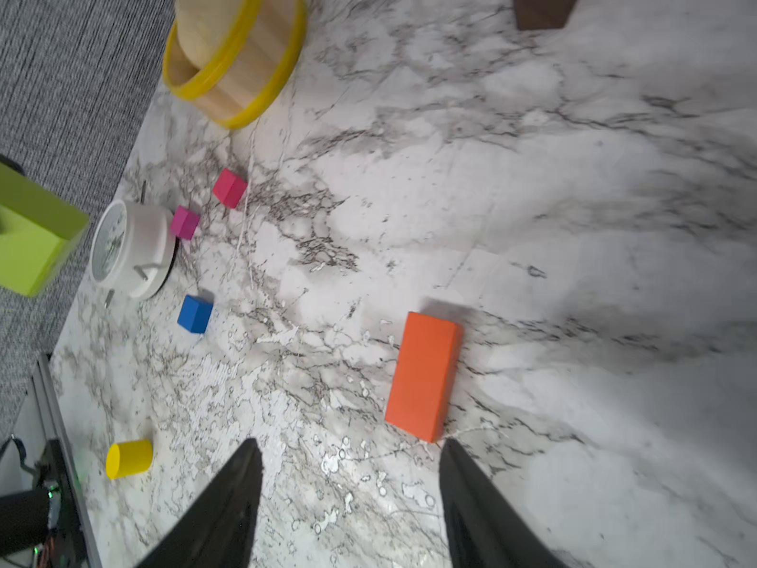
**After swapping the white clock at (x=129, y=248) with the orange bar at (x=424, y=373), is the white clock at (x=129, y=248) on the right or left side of the orange bar at (x=424, y=373), as seen by the camera?**
right

**To bring the camera into contact with one of the orange bar at (x=424, y=373) or the white clock at (x=129, y=248), which needs less travel?**
the orange bar

**If a spotlight sweeping sideways lit the orange bar at (x=424, y=373) first and then the yellow cylinder at (x=129, y=458), which way was it moving, right or left?**
left

**If you cropped rows off the bottom of the photo one at a time, which of the blue cube at (x=195, y=313) or the yellow cylinder at (x=129, y=458) would disappear first?**
the yellow cylinder

**If the camera had to face the white clock at (x=129, y=248) squarely, which way would it rotate, left or right?**
left

**Is the claim 'the white clock at (x=129, y=248) is nearer the camera than the orange bar at (x=424, y=373)' true?**
no

